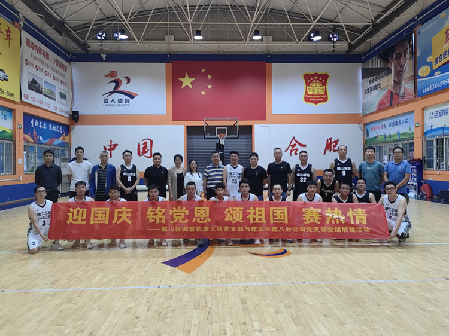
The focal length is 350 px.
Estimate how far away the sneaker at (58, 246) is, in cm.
626.0
